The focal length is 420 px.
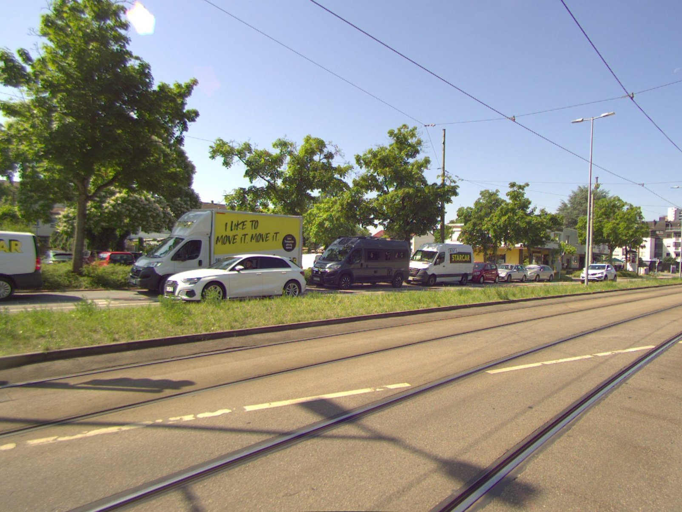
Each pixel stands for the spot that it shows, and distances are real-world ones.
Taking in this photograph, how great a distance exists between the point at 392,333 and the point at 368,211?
2264cm

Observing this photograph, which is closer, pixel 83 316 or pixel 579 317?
pixel 83 316

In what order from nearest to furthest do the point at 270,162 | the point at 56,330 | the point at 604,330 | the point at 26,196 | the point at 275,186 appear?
the point at 56,330, the point at 604,330, the point at 270,162, the point at 275,186, the point at 26,196

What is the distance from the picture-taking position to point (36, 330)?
622cm

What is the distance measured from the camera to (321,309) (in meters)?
9.59

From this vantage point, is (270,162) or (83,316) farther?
(270,162)

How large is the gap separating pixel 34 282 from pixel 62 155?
425cm

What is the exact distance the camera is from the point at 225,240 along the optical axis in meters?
16.1

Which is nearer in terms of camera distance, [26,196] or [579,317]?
[579,317]

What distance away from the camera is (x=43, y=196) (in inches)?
1325

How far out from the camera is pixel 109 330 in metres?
6.52

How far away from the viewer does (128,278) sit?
14.9 meters

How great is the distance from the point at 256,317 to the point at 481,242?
4479cm

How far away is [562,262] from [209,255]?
7025 cm

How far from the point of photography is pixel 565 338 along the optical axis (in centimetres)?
796

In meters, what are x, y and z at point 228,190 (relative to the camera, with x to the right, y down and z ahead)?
(-5.45, -3.06, 20.48)

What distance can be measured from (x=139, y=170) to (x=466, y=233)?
39.5m

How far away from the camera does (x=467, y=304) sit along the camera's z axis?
12991mm

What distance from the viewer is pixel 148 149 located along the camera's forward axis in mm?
16594

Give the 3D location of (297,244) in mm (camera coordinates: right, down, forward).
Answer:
(-1878, -491, 18348)

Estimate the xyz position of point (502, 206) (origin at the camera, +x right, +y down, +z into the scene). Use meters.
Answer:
(16.14, -4.75, 41.58)

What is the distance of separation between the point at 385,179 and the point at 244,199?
1016cm

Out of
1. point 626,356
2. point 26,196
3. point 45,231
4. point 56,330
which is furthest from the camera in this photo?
point 45,231
